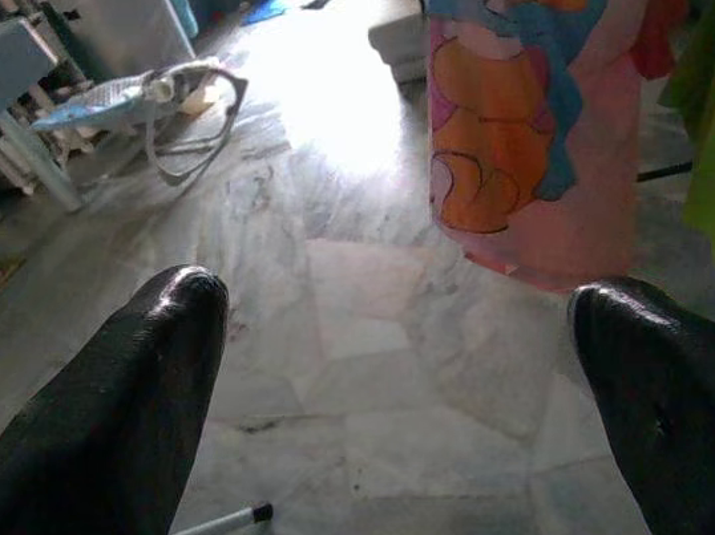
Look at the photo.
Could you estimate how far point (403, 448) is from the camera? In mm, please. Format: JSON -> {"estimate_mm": 841}
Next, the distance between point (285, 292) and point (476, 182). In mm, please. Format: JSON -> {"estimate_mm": 792}
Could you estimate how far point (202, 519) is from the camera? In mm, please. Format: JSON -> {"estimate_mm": 861}
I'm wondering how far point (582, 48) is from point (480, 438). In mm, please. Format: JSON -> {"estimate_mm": 562}
